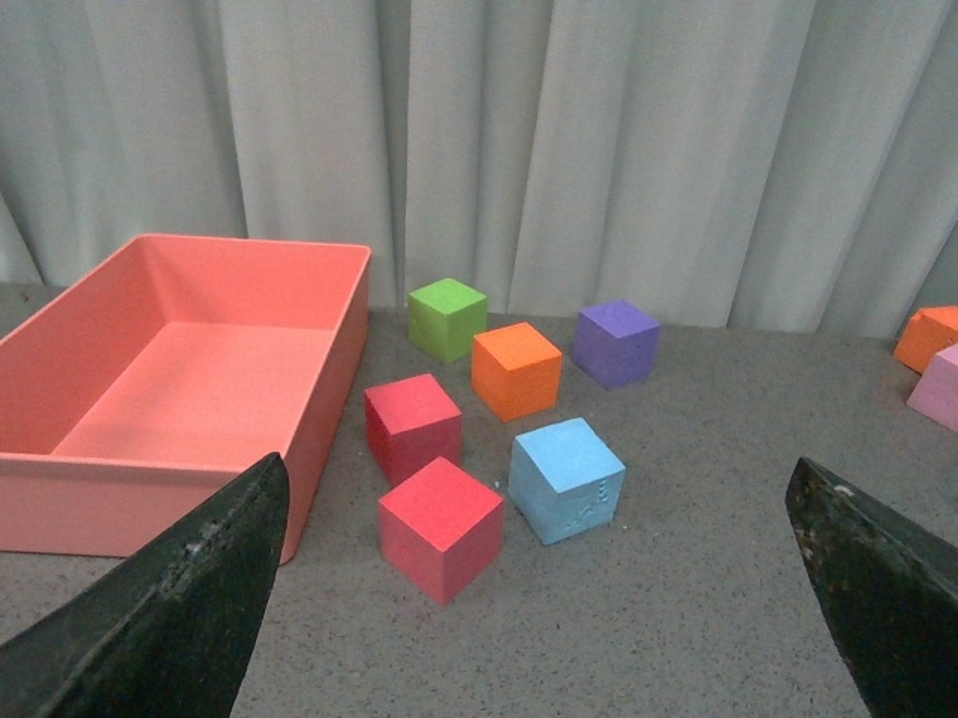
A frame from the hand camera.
Looking at this frame, how far are the fingertips from the dented block at (440, 519)? Answer in centimetres. Reply in plain English.
Distance from the fingertips to the dented block at (440, 519): 28.6 centimetres.
